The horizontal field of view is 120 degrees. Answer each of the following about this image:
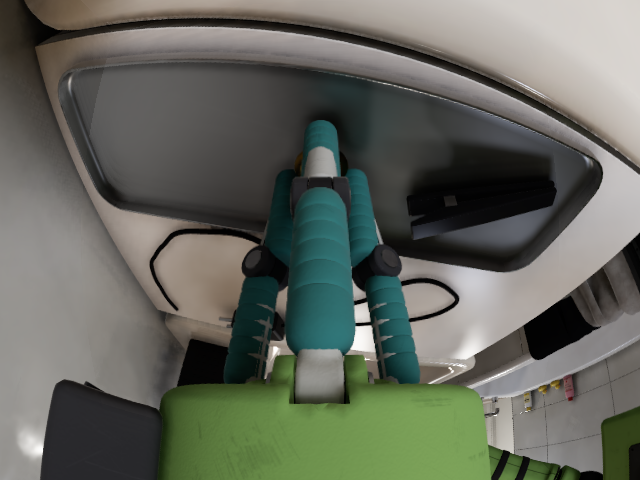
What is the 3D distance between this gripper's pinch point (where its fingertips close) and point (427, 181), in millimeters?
57

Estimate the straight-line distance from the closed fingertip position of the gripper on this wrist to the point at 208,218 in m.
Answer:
0.09

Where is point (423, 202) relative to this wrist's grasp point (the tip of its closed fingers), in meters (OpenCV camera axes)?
(0.053, 0.006, 0.021)

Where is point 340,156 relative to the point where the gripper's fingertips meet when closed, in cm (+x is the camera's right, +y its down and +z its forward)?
(0.8, -1.0, -0.2)

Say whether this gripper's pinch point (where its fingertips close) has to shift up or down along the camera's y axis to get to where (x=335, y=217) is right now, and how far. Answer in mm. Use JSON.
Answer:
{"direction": "down", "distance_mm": 20}

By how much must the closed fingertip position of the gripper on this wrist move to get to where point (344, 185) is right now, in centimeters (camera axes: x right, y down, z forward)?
(0.6, 1.1, -4.9)

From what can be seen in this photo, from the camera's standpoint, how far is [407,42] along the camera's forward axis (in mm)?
94

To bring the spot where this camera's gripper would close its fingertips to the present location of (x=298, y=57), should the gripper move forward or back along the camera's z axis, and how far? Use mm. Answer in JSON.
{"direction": "back", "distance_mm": 23}

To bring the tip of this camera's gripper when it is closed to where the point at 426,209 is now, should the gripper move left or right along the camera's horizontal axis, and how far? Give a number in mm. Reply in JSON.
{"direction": "right", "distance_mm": 56}

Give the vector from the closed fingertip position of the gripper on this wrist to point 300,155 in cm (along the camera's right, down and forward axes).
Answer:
(-0.9, -1.1, -0.1)

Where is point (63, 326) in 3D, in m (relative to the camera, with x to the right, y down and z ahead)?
(-0.198, 0.067, 0.169)

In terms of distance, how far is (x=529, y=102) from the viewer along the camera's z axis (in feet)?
0.36

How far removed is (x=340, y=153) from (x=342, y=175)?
0.01 meters

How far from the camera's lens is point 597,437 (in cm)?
98.4

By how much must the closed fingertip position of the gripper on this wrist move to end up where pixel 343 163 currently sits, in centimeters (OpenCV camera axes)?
(1.0, -0.8, 0.1)

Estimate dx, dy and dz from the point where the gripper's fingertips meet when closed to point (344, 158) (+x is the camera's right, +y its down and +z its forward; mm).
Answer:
(10, -10, 0)

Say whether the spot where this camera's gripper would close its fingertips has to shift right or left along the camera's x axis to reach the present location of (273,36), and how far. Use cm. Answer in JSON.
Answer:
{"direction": "left", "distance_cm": 1.9}

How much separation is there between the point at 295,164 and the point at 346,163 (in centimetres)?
2.3

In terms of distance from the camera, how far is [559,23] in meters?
0.08
